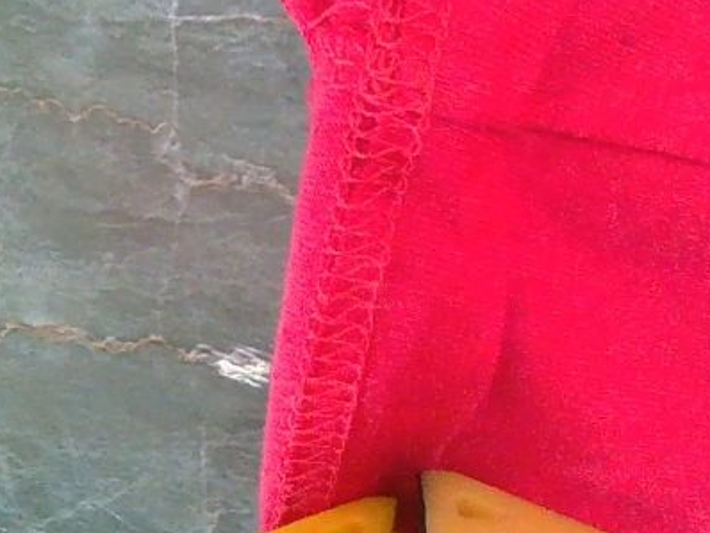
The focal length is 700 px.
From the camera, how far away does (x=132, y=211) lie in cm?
10.2

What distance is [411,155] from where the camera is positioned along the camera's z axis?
3.25 inches

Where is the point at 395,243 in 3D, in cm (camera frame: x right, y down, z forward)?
(0.5, -0.3, 8.4)

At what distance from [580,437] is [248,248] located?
52 millimetres

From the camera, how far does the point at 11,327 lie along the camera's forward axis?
110 mm

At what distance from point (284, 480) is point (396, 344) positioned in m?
0.02

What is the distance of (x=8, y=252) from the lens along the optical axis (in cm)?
10.7

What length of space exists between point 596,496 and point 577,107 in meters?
0.05

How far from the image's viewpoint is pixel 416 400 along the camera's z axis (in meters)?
0.09

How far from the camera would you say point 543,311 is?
9.1 centimetres

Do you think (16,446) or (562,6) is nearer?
(562,6)

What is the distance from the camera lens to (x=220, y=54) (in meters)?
0.10

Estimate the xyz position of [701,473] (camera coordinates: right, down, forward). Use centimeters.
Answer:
(4.7, 2.8, 9.3)

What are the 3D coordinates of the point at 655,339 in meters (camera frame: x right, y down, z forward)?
(0.040, 0.010, 0.090)

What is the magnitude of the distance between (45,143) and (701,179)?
0.09 meters

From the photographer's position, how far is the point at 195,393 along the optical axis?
0.11 metres

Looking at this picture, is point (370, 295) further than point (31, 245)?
No

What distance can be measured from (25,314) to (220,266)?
0.03 meters

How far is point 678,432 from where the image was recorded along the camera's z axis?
3.62 inches

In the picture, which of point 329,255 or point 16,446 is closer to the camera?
point 329,255

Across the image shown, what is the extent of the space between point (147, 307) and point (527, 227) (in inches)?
2.21
